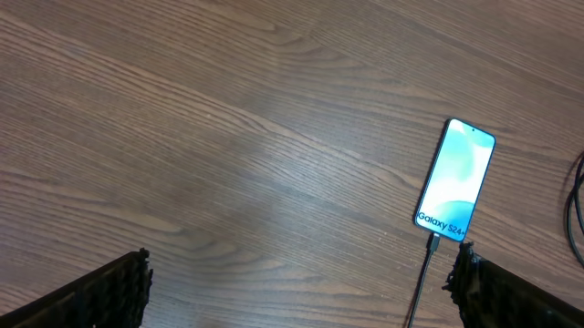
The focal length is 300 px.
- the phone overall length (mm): 155
